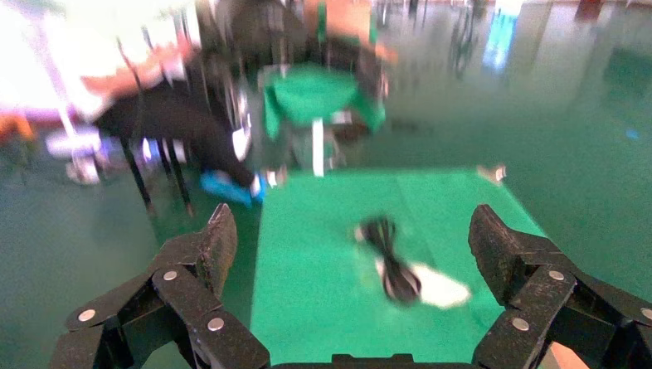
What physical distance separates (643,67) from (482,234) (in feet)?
12.636

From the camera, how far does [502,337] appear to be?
7.5 centimetres

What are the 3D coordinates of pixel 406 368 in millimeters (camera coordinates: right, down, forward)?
(15, 35, 68)

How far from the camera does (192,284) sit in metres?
0.094

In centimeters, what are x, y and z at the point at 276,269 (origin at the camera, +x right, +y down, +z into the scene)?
(-8.6, 14.9, 62.9)

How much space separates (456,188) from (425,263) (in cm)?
25.3

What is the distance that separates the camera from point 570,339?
0.314 ft

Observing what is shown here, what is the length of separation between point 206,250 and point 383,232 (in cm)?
61.2

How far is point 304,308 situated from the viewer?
56.6 cm

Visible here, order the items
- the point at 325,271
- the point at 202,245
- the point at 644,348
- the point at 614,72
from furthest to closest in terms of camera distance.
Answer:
the point at 614,72 → the point at 325,271 → the point at 202,245 → the point at 644,348

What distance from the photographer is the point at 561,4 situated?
3.537 meters

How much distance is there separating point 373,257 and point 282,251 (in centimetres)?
16.7

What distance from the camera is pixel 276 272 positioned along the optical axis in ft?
2.049

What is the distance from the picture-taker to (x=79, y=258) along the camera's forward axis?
1.359 meters

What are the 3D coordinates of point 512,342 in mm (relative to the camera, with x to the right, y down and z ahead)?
(38, 33, 73)

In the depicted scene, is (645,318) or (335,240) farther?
(335,240)

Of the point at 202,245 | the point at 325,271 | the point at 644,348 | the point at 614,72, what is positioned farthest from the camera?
the point at 614,72

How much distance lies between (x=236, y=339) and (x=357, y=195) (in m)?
0.728

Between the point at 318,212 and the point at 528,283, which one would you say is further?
the point at 318,212

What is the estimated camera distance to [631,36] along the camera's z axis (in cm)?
322.9

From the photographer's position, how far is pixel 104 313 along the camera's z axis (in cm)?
8.6

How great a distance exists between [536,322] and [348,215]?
667 millimetres

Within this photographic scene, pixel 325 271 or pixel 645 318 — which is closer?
pixel 645 318
